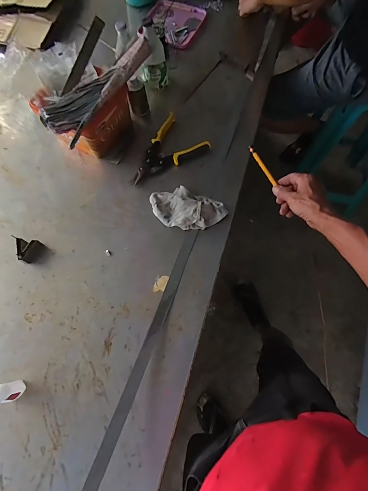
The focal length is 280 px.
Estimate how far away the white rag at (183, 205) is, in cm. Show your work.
Edges: (150, 194), (218, 223)
Actual span ≈ 17.6 cm
Span in pixels = √((218 - 150)² + (223 - 194)²) = 74 px
Distance from the camera = focal length · actual span / span in pixels = 280 · 17.6 / 74 = 66.6 cm
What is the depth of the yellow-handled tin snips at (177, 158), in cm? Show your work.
Edges: (131, 183), (209, 142)
Actual span ≈ 23.3 cm
Span in pixels = √((209 - 131)² + (183 - 142)²) = 88 px
Distance from the camera = focal length · actual span / span in pixels = 280 · 23.3 / 88 = 74.1 cm
